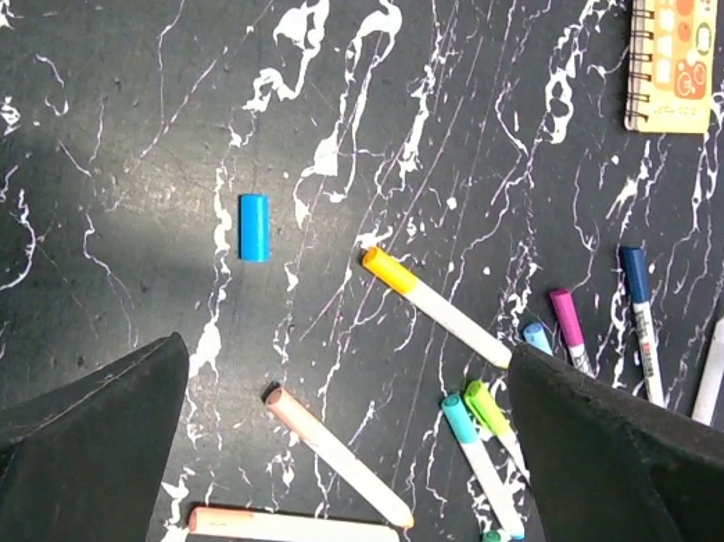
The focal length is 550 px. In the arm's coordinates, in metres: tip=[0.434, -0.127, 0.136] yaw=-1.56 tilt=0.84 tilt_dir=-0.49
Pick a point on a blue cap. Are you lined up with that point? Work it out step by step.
Blue cap: pixel (254, 234)
Where the gripper would land, going straight down: (225, 284)
Gap right in the picture ≈ 0.011 m
Gap up in the picture ≈ 0.023 m
Picture right, in the arm's axes = (cos(yaw), sin(yaw)) = (cos(-1.56), sin(-1.56)) = (0.011, -1.000)
Picture up, in the arm's axes = (-sin(yaw), cos(yaw)) = (1.000, 0.011)
Move = gap right × picture right + gap up × picture up = 0.011 × (0.011, -1.000) + 0.023 × (1.000, 0.011) = (0.023, -0.011) m
New position = tip + move = (0.434, -0.127) + (0.023, -0.011) = (0.457, -0.138) m
Length of the move = √(0.023² + (-0.011)²) = 0.025 m
Lined up (within 0.02 m)? 0.025 ≥ 0.02, so no
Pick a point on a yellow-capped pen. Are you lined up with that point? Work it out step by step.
Yellow-capped pen: pixel (380, 264)
Where the gripper would land, going straight down: (225, 284)
Gap right in the picture ≈ 0.077 m
Gap up in the picture ≈ 0.006 m
Picture right, in the arm's axes = (cos(yaw), sin(yaw)) = (cos(-1.56), sin(-1.56)) = (0.011, -1.000)
Picture up, in the arm's axes = (-sin(yaw), cos(yaw)) = (1.000, 0.011)
Move = gap right × picture right + gap up × picture up = 0.077 × (0.011, -1.000) + 0.006 × (1.000, 0.011) = (0.007, -0.077) m
New position = tip + move = (0.434, -0.127) + (0.007, -0.077) = (0.441, -0.204) m
Length of the move = √(0.007² + (-0.077)²) = 0.077 m
Lined up (within 0.02 m)? 0.077 ≥ 0.02, so no
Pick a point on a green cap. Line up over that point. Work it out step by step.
Green cap: pixel (481, 405)
Where the gripper would land, going straight down: (225, 284)
Gap right in the picture ≈ 0.148 m
Gap up in the picture ≈ -0.084 m
Picture right, in the arm's axes = (cos(yaw), sin(yaw)) = (cos(-1.56), sin(-1.56)) = (0.011, -1.000)
Picture up, in the arm's axes = (-sin(yaw), cos(yaw)) = (1.000, 0.011)
Move = gap right × picture right + gap up × picture up = 0.148 × (0.011, -1.000) + (-0.084) × (1.000, 0.011) = (-0.082, -0.149) m
New position = tip + move = (0.434, -0.127) + (-0.082, -0.149) = (0.352, -0.276) m
Length of the move = √((-0.082)² + (-0.149)²) = 0.170 m
Lined up before the move (within 0.02 m)? 0.170 ≥ 0.02, so no
